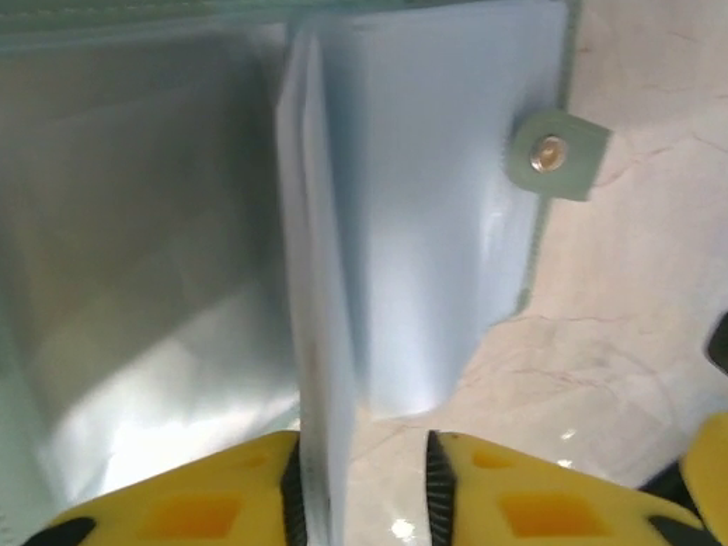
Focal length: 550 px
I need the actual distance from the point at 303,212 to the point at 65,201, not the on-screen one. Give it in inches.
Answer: Roughly 1.5 inches.
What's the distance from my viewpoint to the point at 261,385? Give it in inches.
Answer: Roughly 5.1 inches.
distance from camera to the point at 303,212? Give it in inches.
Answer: Roughly 3.7 inches.
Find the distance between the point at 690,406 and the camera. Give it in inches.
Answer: Roughly 14.2 inches.
